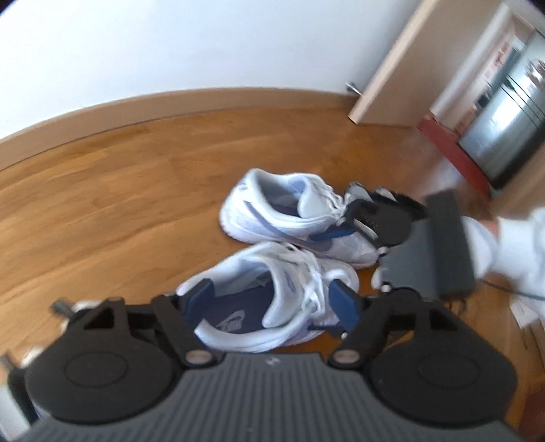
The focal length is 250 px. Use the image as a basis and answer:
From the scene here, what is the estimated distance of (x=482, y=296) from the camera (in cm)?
49.4

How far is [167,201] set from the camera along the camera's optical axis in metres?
0.326

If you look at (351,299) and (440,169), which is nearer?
(351,299)

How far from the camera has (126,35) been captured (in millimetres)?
250

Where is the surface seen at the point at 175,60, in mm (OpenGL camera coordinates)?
(-184, 289, -351)

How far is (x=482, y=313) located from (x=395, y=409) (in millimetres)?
636

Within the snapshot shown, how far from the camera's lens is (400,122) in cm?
95.0

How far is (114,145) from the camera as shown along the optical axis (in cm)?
34.7

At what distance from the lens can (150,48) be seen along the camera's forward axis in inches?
11.72

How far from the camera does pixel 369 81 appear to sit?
32.51 inches

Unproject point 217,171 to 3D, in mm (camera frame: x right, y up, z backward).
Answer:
(-102, 88, -396)

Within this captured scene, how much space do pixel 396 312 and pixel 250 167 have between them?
1.257ft

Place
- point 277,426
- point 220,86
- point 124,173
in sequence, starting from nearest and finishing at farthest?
point 277,426 < point 124,173 < point 220,86

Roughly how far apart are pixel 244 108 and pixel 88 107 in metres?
0.347

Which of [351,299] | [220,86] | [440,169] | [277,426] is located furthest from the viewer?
[440,169]

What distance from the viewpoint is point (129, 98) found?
0.344m

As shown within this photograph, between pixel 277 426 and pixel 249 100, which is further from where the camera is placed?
pixel 249 100

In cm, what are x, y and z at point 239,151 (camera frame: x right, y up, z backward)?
(-7.6, 13.6, -44.7)

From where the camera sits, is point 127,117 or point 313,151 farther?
point 313,151

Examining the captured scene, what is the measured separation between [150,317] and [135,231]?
0.791 ft

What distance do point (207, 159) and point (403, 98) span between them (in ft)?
2.662

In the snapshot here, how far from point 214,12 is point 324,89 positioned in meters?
0.470

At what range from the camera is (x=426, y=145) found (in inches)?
39.53
